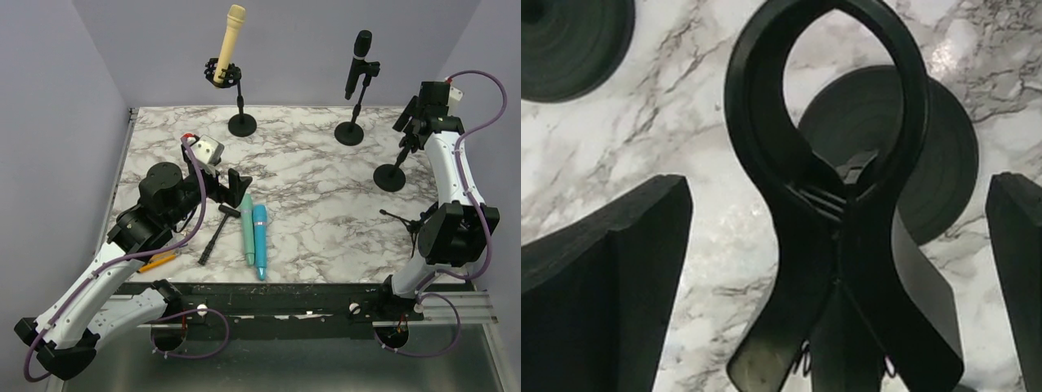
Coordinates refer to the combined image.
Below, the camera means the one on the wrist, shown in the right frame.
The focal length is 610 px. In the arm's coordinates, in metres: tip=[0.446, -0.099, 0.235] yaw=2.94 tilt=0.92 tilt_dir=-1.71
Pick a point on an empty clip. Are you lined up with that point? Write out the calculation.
Empty clip: pixel (836, 275)
Spot straight below the gripper: (837, 188)
Offset right in the picture ≈ 0.002 m
Offset up in the picture ≈ -0.018 m
Picture right, in the arm's axes = (cos(yaw), sin(yaw)) = (cos(2.94), sin(2.94)) = (-0.980, 0.200)
Picture up, in the arm's axes = (-sin(yaw), cos(yaw)) = (-0.200, -0.980)
Move = offset right × picture right + offset up × picture up = 0.002 × (-0.980, 0.200) + (-0.018) × (-0.200, -0.980) = (0.002, 0.018) m
Goal = tip + move = (0.446, -0.099) + (0.002, 0.018) = (0.448, -0.081) m
Length of the move = √(0.002² + 0.018²) = 0.018 m
Lined up (within 0.02 m)? 0.018 < 0.02, so yes
